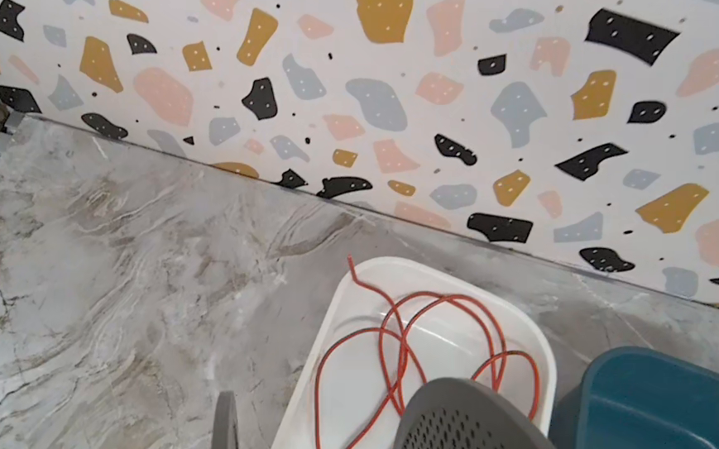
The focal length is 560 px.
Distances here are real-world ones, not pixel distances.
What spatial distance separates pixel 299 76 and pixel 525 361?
0.27 m

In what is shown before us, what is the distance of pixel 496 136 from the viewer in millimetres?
498

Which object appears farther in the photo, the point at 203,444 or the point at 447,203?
the point at 447,203

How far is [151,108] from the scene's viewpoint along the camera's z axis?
1.697ft

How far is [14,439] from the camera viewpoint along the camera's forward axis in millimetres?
358

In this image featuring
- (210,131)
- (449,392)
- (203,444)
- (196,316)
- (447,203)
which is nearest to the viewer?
(449,392)

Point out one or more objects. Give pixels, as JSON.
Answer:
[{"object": "dark red cable", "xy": [356, 428]}]

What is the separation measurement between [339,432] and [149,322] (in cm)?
17.6

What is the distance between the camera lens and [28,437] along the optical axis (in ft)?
1.19

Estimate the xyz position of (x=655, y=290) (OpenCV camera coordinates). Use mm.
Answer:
(270, 65, 609)

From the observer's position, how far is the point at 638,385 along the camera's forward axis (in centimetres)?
47.6

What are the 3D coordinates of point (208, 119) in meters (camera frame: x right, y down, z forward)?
(-0.145, -0.091, 0.519)

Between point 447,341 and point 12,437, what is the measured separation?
350mm

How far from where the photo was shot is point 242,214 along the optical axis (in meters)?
0.52

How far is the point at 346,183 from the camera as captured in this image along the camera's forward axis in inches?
22.02

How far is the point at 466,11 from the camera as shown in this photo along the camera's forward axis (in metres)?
0.42

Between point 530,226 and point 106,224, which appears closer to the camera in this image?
point 106,224

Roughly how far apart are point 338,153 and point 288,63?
0.10 metres
